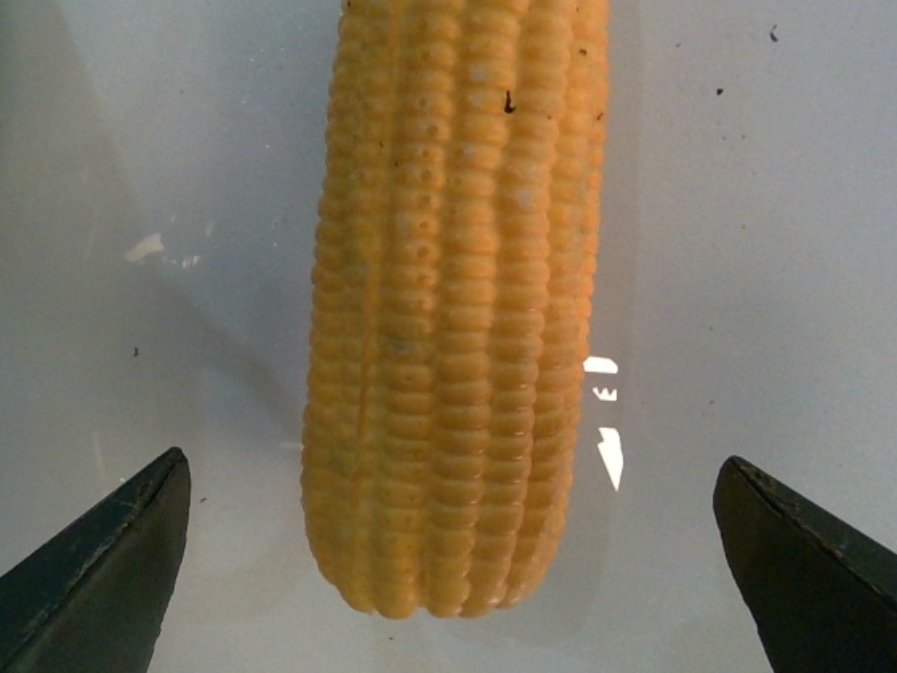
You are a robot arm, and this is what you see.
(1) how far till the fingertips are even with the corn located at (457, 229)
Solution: 0.5 in
